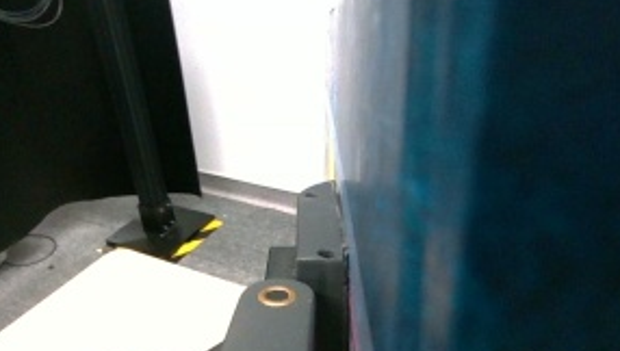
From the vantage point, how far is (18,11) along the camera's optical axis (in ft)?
4.529

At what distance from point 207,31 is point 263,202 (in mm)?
695

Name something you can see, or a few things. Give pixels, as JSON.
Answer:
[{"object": "blue book", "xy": [508, 180]}]

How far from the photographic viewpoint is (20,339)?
56.8 cm

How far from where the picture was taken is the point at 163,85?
5.108ft

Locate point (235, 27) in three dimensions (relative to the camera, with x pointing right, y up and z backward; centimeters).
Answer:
(-25.7, 51.2, -164.4)

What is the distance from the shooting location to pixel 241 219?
184.5cm

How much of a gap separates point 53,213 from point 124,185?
0.435 meters

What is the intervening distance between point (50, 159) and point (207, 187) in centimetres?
63.4

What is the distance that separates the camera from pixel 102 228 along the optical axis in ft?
6.084

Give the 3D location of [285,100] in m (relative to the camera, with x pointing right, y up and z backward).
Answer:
(-0.088, 0.266, -1.695)

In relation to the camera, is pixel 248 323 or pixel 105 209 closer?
pixel 248 323

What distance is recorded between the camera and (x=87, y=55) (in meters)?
1.570

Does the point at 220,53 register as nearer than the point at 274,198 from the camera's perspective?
Yes

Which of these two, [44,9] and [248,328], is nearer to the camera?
[248,328]

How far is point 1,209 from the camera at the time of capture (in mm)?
1528

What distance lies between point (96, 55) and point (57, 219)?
74.6cm

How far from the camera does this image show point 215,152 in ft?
6.491
